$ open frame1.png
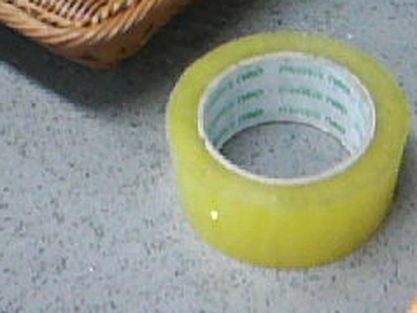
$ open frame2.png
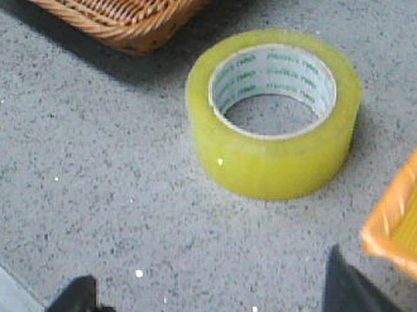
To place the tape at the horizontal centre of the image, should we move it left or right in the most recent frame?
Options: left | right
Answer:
left
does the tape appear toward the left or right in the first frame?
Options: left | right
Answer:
right
